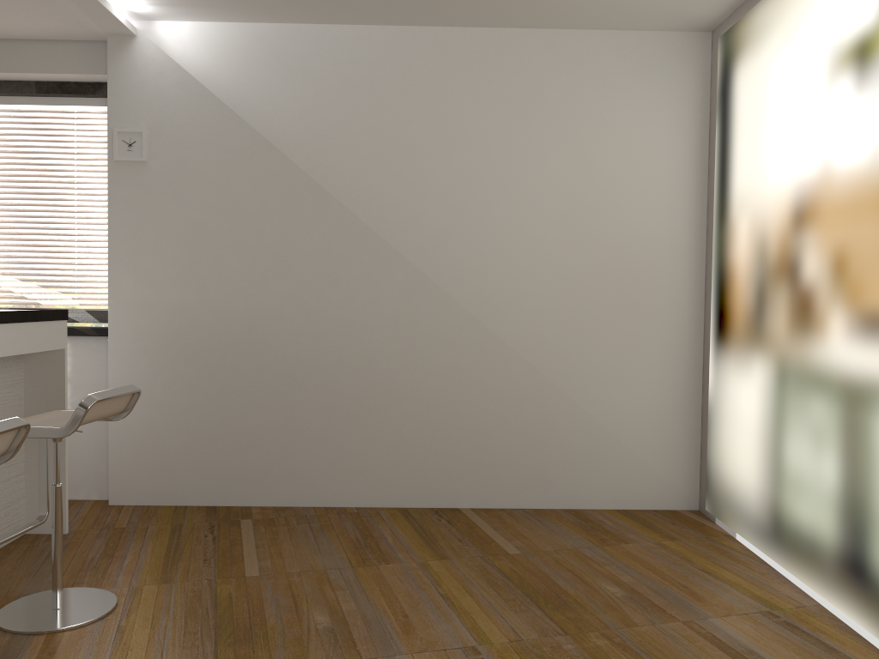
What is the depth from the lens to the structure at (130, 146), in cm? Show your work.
Edges: (113, 143), (147, 143)
True size parallel to the image plane: about 19.0 cm
Size in pixels = 147 - 113 = 34 px
Focal length: about 760 px
Distance = focal length * true size / size in pixels = 760 * 19.0 / 34 = 424.7 cm
